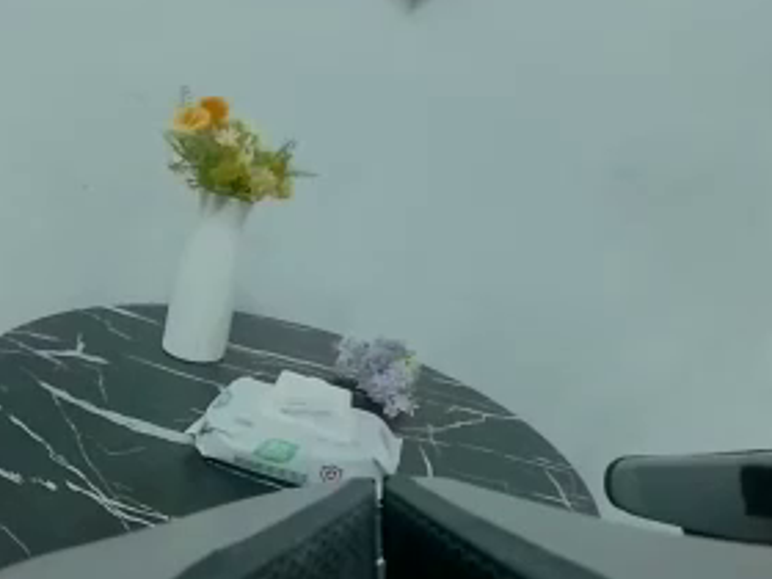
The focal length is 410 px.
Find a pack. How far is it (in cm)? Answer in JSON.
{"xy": [290, 428], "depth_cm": 37.1}
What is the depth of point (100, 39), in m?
0.545
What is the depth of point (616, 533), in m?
0.067
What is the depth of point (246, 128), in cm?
52.3
